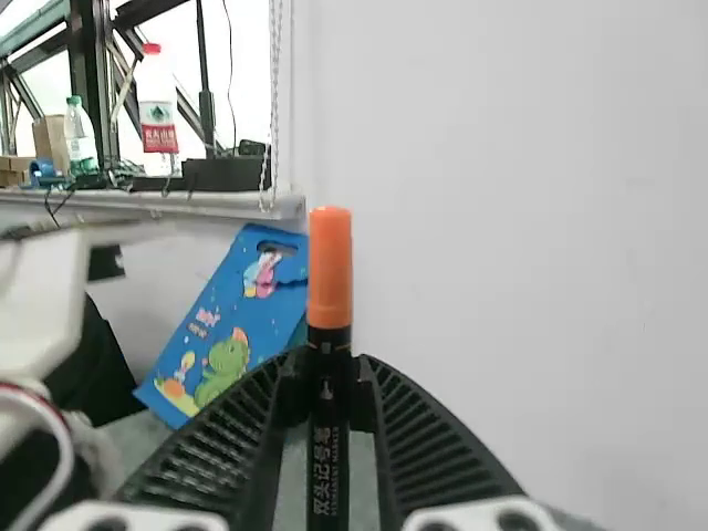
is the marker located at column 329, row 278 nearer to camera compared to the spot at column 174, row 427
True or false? True
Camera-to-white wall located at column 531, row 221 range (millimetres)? 420 millimetres
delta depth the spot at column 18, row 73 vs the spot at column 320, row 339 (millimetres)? 1632 millimetres
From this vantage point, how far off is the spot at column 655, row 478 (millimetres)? 379 millimetres
